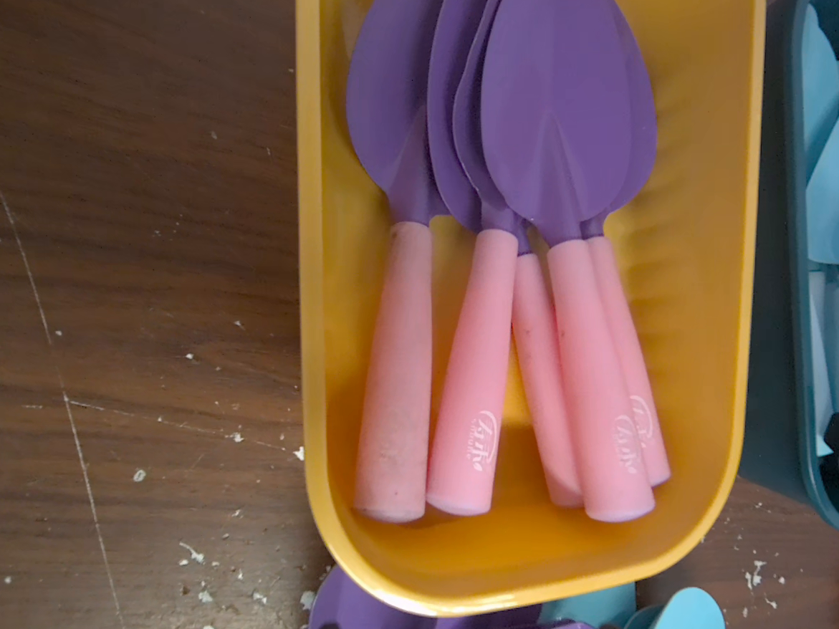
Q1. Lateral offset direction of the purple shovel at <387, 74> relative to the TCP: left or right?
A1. left

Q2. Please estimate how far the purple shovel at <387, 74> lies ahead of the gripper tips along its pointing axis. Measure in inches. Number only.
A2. 5.5

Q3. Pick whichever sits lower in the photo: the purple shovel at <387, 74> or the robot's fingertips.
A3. the robot's fingertips

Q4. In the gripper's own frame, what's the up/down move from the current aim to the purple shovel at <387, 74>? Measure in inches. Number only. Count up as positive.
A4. +3.6

